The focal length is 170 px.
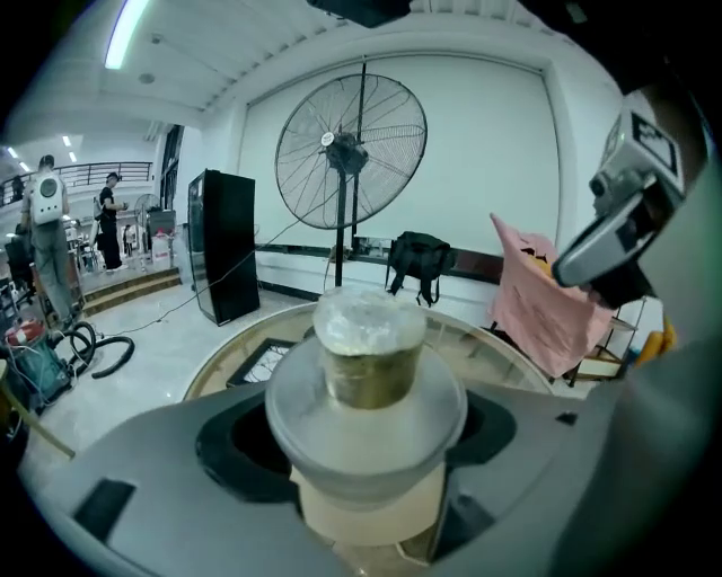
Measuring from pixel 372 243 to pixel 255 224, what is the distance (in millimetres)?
1551

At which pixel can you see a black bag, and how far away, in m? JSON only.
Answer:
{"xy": [419, 260], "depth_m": 1.191}

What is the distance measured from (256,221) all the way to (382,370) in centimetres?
246.2

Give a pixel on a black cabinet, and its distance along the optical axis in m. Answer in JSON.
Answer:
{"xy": [229, 258], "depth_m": 1.056}

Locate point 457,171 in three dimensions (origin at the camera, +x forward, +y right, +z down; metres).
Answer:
(1.101, 0.782, -0.972)

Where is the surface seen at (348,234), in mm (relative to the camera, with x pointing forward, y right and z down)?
(1625, -123, -560)

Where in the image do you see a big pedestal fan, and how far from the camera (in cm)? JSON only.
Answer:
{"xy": [353, 145], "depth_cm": 66.0}

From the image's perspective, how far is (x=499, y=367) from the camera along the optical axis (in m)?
0.292

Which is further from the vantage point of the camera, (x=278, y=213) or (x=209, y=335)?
(x=278, y=213)

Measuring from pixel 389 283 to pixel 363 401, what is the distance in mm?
1298

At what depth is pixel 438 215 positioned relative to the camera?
49.72 inches

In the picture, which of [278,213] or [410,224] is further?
[278,213]

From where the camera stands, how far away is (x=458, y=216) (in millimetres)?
1206

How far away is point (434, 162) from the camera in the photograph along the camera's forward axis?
114.2 centimetres

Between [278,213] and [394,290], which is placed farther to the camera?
[278,213]

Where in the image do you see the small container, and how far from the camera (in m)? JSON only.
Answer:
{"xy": [368, 378], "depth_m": 0.066}

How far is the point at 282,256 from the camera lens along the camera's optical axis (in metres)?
1.788

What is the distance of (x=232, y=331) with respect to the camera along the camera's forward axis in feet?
3.413

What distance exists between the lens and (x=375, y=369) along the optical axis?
0.065 meters

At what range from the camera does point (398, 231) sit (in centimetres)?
141.8

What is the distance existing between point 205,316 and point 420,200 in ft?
6.764
